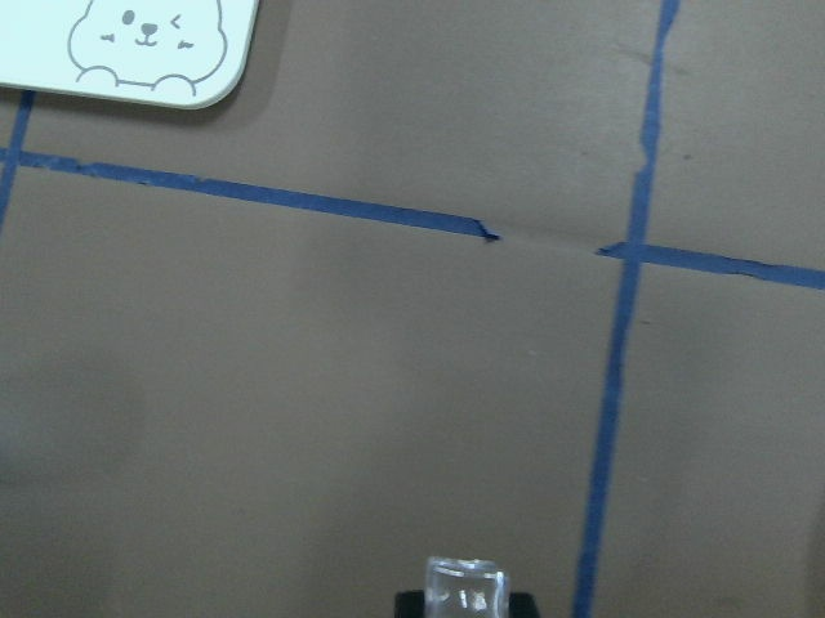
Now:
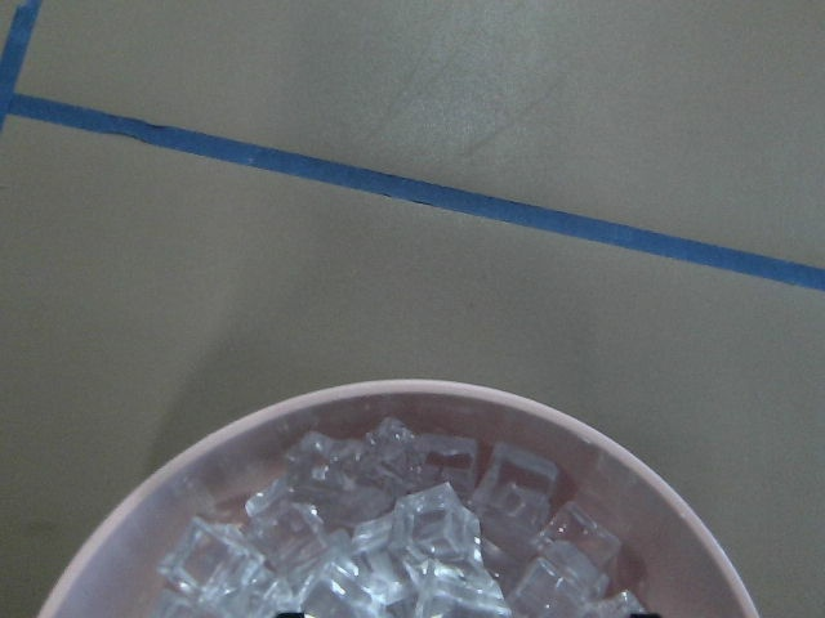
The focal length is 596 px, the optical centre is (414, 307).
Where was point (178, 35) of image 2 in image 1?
[775, 185]
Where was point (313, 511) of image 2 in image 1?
out of view
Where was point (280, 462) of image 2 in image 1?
out of view
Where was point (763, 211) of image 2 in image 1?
out of view
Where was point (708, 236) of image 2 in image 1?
out of view
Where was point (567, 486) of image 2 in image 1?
out of view
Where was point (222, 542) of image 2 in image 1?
out of view
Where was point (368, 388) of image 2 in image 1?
out of view
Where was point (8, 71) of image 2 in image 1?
[637, 228]
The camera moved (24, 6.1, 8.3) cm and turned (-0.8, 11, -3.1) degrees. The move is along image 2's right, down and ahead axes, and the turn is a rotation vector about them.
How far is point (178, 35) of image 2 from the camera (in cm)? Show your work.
In image 1: (775, 185)
Lens distortion: small
With the camera's turn undone = (775, 185) rotated by (0.8, -11, 3.1) degrees = (640, 203)
Parallax in x = 640 - 178 = 462 px
Pixels from centre = 640 - 414 = 226 px
Depth = (focal length * move right - pixels from centre * move ahead) / parallax = (596 * 24 - 226 * 8.3) / 462 = (14304 - 1875.8) / 462 = 12428.2 / 462 = 26.9 cm
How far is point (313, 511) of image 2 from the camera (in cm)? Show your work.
In image 1: out of view, so can't triangulate
Estimated depth ~ 20.4 cm
